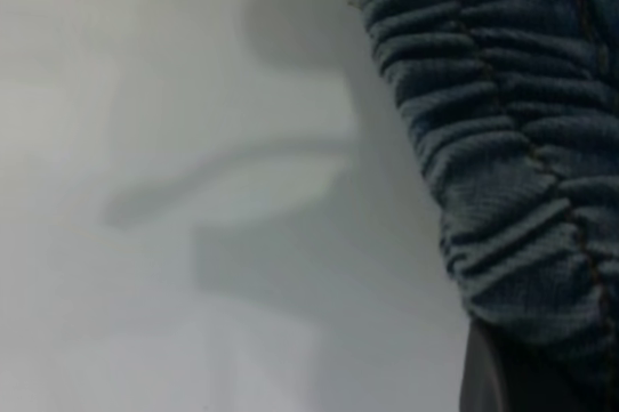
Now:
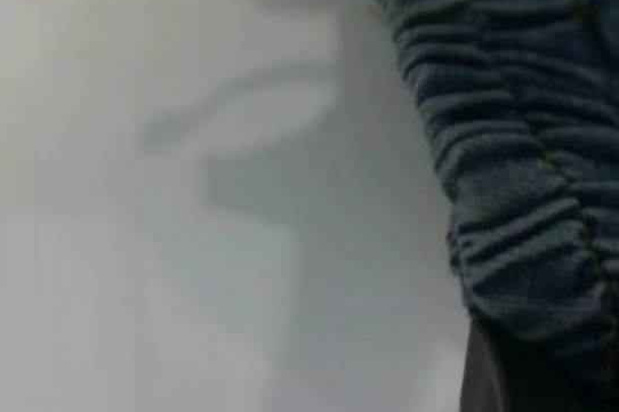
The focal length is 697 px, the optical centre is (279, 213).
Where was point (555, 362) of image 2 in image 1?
on the gripper
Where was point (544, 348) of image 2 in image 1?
on the gripper
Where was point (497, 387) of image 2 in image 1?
on the gripper
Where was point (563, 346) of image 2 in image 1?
on the gripper
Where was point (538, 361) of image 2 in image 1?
on the gripper
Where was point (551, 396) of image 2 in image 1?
on the gripper
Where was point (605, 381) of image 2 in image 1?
on the gripper
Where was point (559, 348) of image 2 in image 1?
on the gripper
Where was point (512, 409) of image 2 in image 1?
on the gripper
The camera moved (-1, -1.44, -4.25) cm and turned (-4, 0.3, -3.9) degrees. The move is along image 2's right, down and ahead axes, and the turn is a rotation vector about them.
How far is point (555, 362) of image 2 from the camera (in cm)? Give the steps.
Match in image 1: it moves with the camera, so can't triangulate
Estimated depth ~ 11.2 cm
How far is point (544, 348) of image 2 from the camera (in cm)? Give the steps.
Match in image 1: it moves with the camera, so can't triangulate
Estimated depth ~ 11.7 cm
